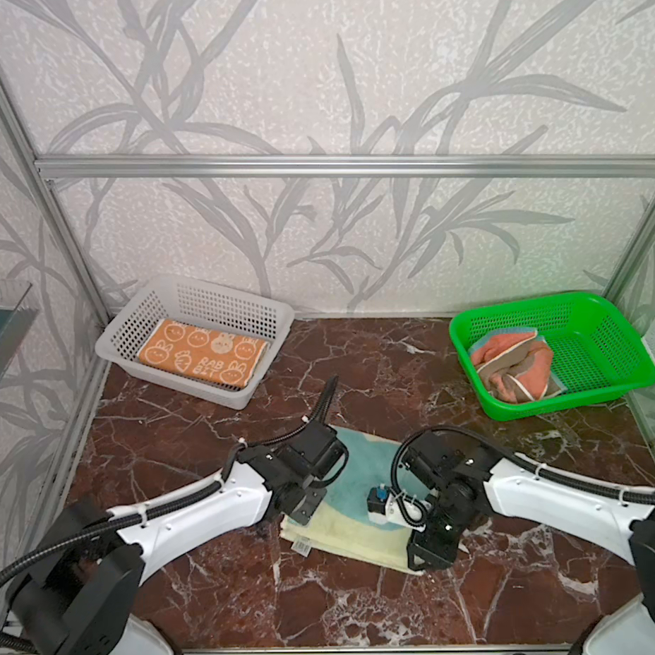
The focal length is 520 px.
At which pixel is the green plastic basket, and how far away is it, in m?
(598, 354), 1.159 m
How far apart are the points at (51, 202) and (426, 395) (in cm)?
83.9
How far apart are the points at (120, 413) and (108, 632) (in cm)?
67.4
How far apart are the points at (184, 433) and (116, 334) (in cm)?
25.6
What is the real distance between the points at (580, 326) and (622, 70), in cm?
52.6
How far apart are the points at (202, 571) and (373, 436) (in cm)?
39.2
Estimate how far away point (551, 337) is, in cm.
119.2
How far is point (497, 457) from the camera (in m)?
0.64
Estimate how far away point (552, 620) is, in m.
0.82
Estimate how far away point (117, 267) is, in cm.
116.8
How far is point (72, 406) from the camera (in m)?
1.14
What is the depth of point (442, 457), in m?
0.72
